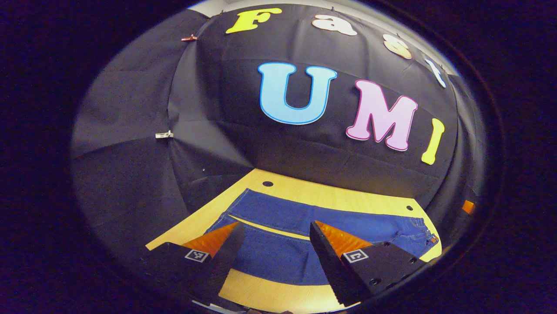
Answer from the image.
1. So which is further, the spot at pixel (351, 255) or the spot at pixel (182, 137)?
the spot at pixel (182, 137)
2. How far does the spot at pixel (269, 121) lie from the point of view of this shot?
61.9 cm
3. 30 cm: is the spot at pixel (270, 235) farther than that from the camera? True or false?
true
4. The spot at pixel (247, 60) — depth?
47.9 cm
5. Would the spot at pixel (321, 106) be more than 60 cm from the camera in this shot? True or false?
false
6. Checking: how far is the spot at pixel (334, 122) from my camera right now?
53.6 cm
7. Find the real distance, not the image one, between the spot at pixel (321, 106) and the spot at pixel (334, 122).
9.3 cm
